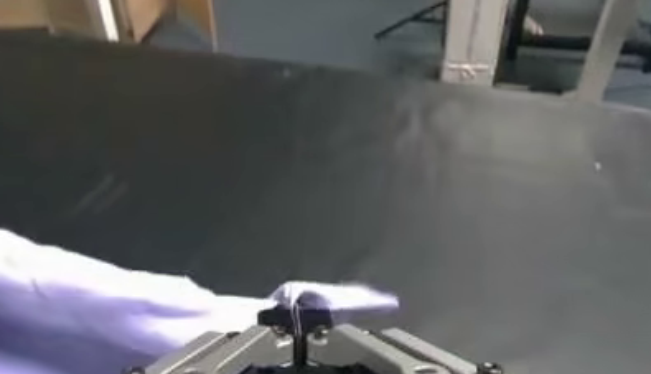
**Question:** Estimate the distance from the camera to point (x=412, y=188). No need to be exact.
**Answer:** around 0.42 meters

**Question:** Measured from the camera, is point (x=51, y=106) farther than point (x=262, y=51)?
**Answer:** no

**Question:** What's the distance to point (x=71, y=106) from the camera position? No need to be exact.
**Answer:** around 0.51 meters

**Question:** From the camera, how far is point (x=25, y=129)? No need to be exact.
**Answer:** around 0.48 meters

**Question:** Work out whether point (x=98, y=50) or point (x=78, y=25) is the more distant one.
**Answer:** point (x=78, y=25)

